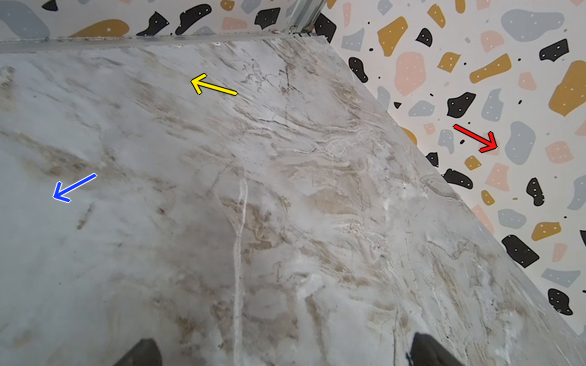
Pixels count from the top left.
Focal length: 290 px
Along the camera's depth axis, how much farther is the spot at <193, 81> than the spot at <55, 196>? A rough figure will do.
4 inches
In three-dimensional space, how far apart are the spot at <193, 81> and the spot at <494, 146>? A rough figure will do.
17 inches
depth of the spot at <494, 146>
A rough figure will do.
17 inches
